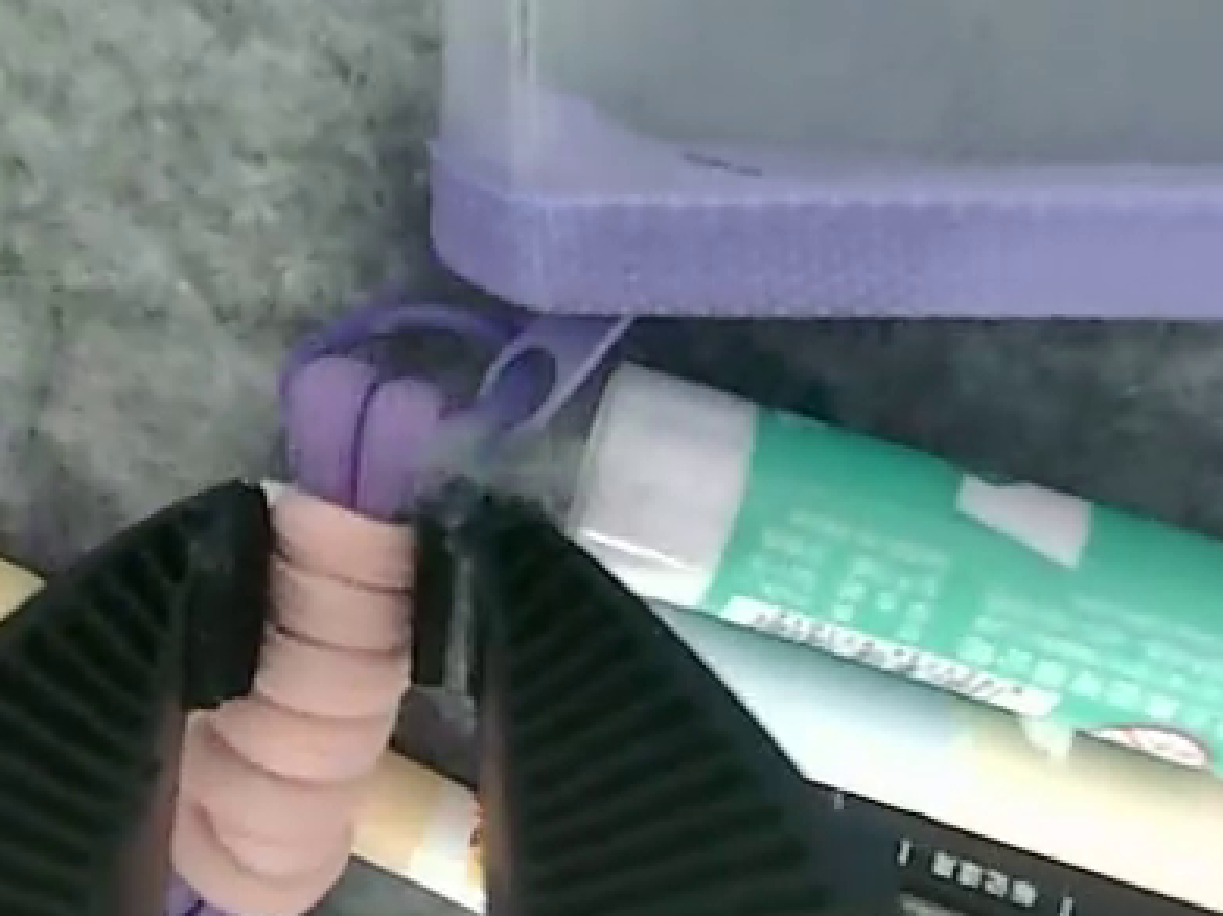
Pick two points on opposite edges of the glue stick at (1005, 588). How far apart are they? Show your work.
Real size ≈ 2.0 cm
Endpoints: (973, 699), (1035, 488)
Size in the image = √((1035 - 973)² + (699 - 488)²) = 220 px
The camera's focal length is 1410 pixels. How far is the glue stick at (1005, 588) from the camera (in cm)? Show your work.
Distance from the camera = focal length · real size / size in the image = 1410 · 2.0 / 220 = 12.8 cm
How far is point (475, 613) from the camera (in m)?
0.116
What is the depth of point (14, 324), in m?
0.156
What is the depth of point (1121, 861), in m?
0.136
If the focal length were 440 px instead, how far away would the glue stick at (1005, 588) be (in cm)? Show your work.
Distance from the camera = focal length · real size / size in the image = 440 · 2.0 / 220 = 4.0 cm
